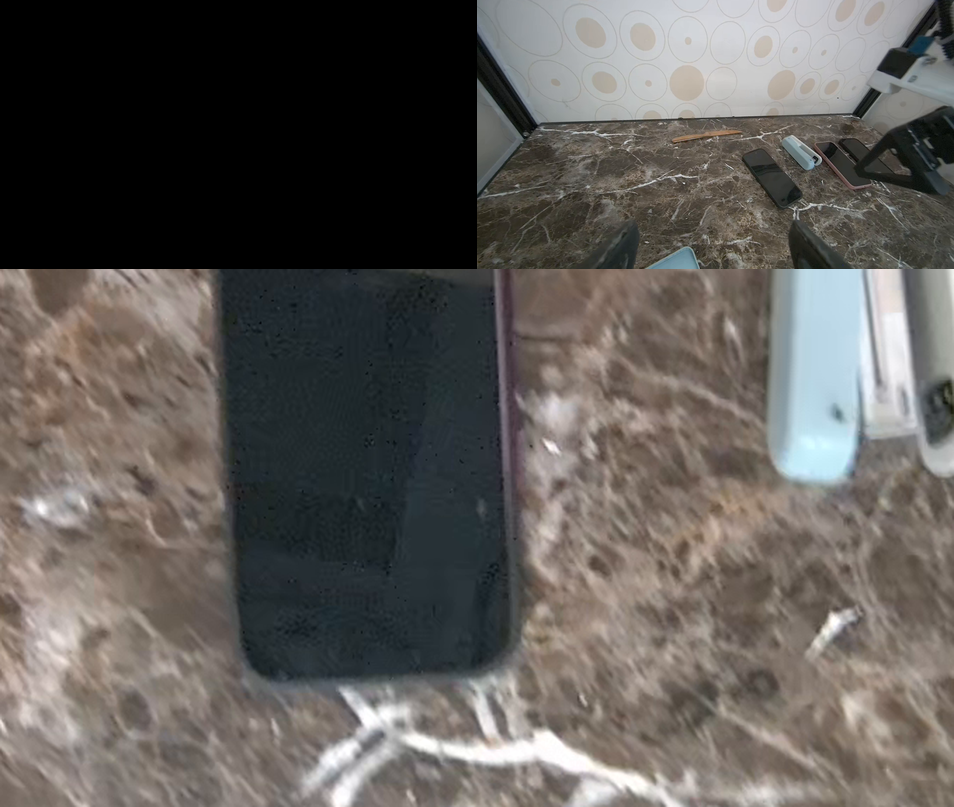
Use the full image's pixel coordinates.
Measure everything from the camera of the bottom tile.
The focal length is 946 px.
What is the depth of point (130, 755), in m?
0.246
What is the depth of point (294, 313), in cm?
24.0
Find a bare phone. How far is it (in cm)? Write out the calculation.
Position in the image: (365, 367)
Edges: (219, 374), (510, 361)
Size in pixels = sqrt((510 - 219)^2 + (374 - 361)^2) = 291 px
True size: about 7.4 cm
Depth = focal length * true size / size in pixels = 946 * 7.4 / 291 = 24.1 cm
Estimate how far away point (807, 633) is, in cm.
25.6
